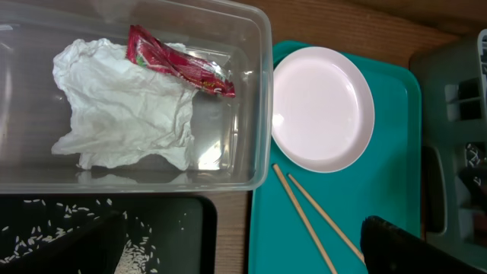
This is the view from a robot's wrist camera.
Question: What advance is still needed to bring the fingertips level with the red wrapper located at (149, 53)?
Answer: 22.5 centimeters from the fingertips.

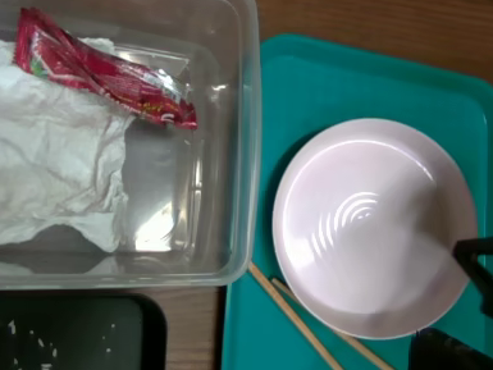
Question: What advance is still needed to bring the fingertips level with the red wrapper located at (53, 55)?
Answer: 22.5 centimeters from the fingertips.

